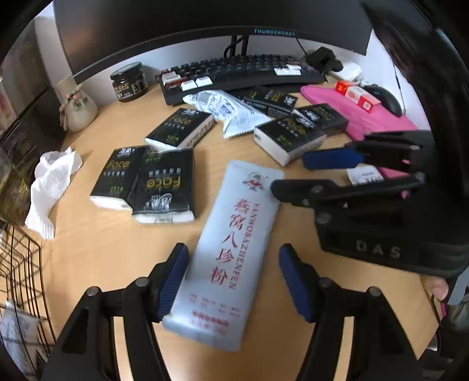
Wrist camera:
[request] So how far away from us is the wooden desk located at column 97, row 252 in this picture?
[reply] ~12.2 centimeters.
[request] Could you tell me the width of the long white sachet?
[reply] ~4.6 centimeters.
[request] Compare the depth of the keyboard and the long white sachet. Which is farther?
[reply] The keyboard.
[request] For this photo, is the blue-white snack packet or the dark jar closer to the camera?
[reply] The blue-white snack packet.
